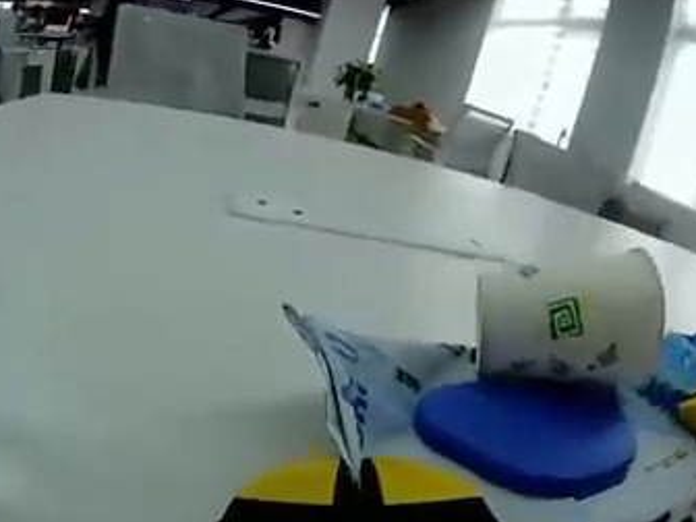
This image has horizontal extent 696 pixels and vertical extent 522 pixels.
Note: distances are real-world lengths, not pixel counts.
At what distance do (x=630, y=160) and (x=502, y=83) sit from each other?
1.839 metres

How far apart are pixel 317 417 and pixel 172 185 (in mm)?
297

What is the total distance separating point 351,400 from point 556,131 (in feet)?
11.442

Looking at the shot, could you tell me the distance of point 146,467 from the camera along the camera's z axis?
124 millimetres

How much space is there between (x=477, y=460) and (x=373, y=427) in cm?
3.7

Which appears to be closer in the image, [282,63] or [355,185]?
[355,185]

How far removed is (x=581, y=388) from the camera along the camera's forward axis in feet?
0.597

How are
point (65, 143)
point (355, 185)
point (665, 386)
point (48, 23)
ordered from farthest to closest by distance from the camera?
point (48, 23)
point (355, 185)
point (65, 143)
point (665, 386)

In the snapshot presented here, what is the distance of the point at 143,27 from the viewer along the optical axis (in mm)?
1046

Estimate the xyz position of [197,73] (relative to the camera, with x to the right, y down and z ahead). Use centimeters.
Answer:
(-46.2, -56.7, 120.1)

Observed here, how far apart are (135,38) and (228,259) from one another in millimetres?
1124

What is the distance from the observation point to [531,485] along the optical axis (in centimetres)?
12.1

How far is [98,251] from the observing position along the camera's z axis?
0.241 metres

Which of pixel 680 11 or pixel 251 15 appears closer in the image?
pixel 680 11

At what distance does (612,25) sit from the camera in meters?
2.461

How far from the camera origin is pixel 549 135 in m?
3.118

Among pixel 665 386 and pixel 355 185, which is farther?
pixel 355 185

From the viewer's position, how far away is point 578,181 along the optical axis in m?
1.765

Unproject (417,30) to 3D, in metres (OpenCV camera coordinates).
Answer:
(0.945, -3.222, 5.489)

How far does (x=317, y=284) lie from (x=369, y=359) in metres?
0.132

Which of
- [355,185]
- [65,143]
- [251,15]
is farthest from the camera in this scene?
[251,15]

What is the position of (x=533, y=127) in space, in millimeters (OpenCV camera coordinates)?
(1535, -1110, 3310)

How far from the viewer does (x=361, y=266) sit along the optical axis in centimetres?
33.2
